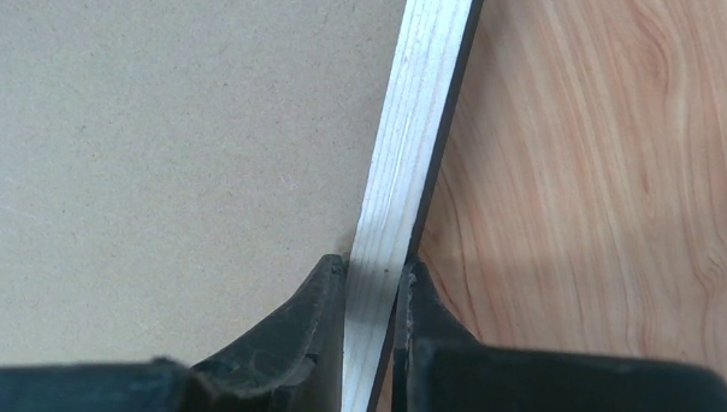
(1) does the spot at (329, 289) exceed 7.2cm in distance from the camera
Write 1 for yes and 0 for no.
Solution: 1
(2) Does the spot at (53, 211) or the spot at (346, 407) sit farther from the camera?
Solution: the spot at (53, 211)
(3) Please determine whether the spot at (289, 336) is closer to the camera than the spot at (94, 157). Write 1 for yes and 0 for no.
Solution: 1
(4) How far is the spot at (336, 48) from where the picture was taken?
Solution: 14.4cm
